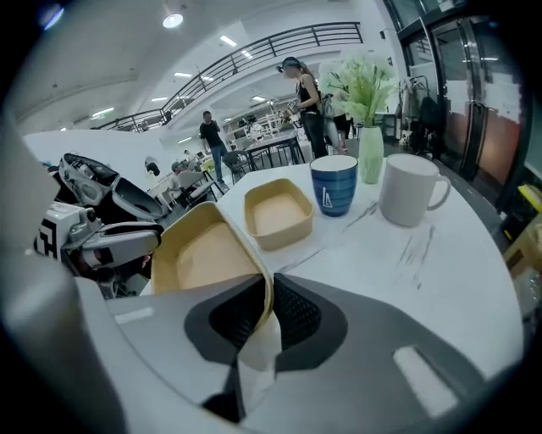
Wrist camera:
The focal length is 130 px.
<question>Please verify whether the lens is less than 110 centimetres from the spot at pixel (176, 217).
[A] Yes [B] No</question>
<answer>B</answer>
<question>Does the spot at pixel (293, 196) or the spot at pixel (222, 246) sit farther from the camera?
[A] the spot at pixel (222, 246) [B] the spot at pixel (293, 196)</question>
<answer>B</answer>
<question>How far away does the spot at pixel (345, 266) sit from the point where this was shot?
[A] 134 centimetres [B] 31 centimetres [C] 64 centimetres [D] 15 centimetres</question>
<answer>D</answer>
<question>What distance separates the spot at pixel (297, 265) from the camera?
[A] 37 centimetres [B] 8 centimetres [C] 77 centimetres [D] 17 centimetres</question>
<answer>D</answer>
<question>What's the as-the-crow-flies distance from the spot at pixel (293, 196) to the spot at pixel (345, 266)?
[A] 11 centimetres [B] 31 centimetres [C] 19 centimetres</question>
<answer>C</answer>
<question>the camera and the spot at pixel (200, 281) less than 8.9 centimetres apart?
[A] Yes [B] No</question>
<answer>B</answer>
<question>Is the spot at pixel (340, 251) less than 23 centimetres from the camera?
[A] No [B] Yes</question>
<answer>B</answer>
